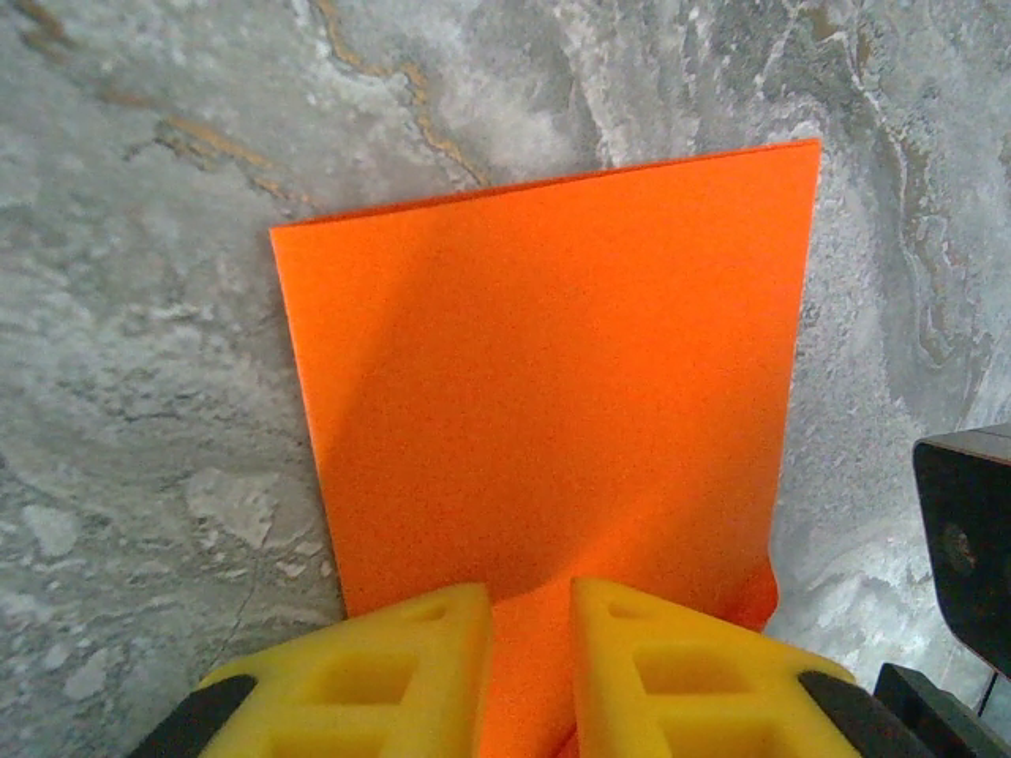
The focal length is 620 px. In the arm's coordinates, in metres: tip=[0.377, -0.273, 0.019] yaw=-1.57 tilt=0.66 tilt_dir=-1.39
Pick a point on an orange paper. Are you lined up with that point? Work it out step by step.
Orange paper: pixel (545, 363)
Going straight down, the gripper lands at: (512, 604)
Offset right in the picture ≈ 0.005 m
Offset up in the picture ≈ 0.038 m
Picture right, in the arm's axes = (cos(yaw), sin(yaw)) = (cos(-1.57), sin(-1.57)) = (0.001, -1.000)
Picture up, in the arm's axes = (-sin(yaw), cos(yaw)) = (1.000, 0.001)
Move = offset right × picture right + offset up × picture up = 0.005 × (0.001, -1.000) + 0.038 × (1.000, 0.001) = (0.038, -0.005) m
Target = tip + move = (0.377, -0.273) + (0.038, -0.005) = (0.415, -0.278) m
Distance to move = √(0.038² + (-0.005)²) = 0.038 m
Lined up (within 0.02 m)? 0.038 ≥ 0.02, so no
